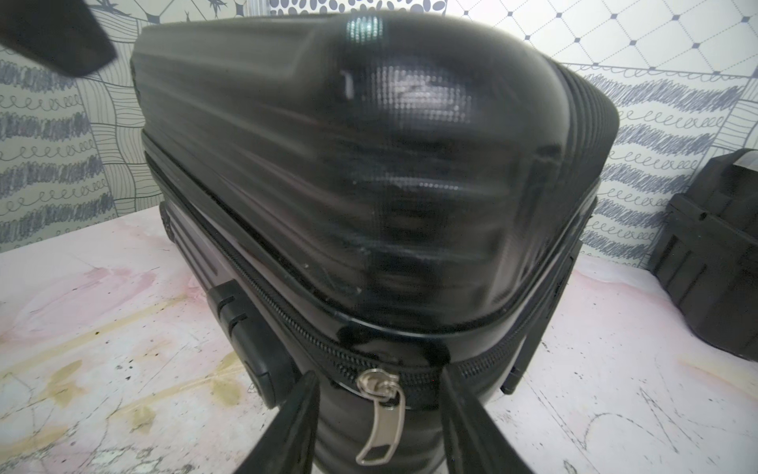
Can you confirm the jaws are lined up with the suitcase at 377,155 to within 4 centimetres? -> Nope
